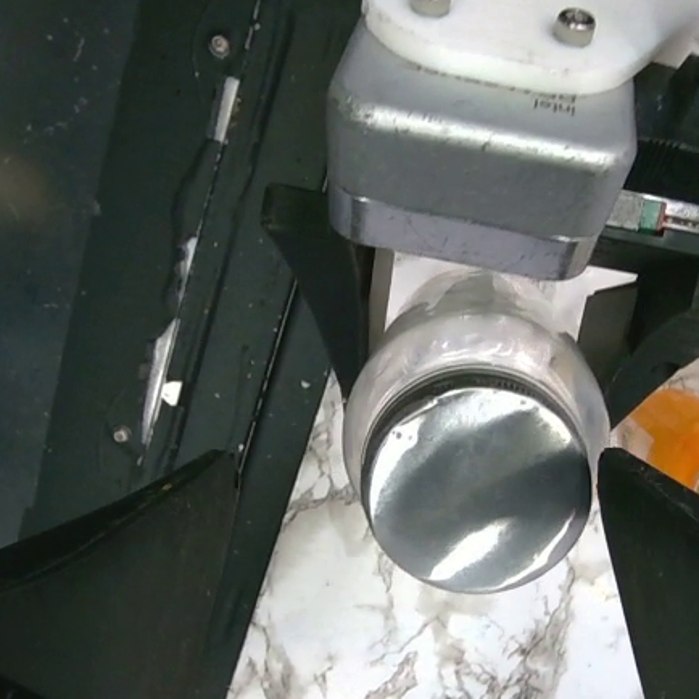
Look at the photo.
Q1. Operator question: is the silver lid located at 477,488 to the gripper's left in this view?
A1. no

